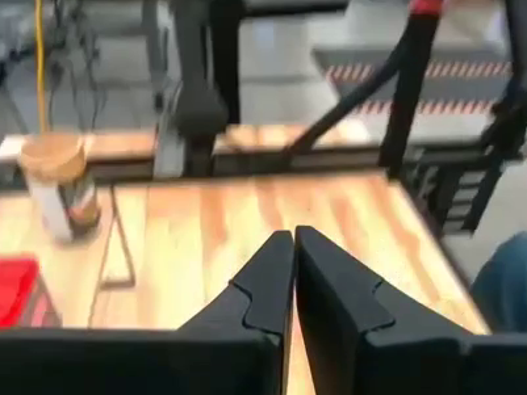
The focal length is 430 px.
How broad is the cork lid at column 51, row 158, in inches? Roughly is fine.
2
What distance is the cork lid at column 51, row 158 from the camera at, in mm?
411
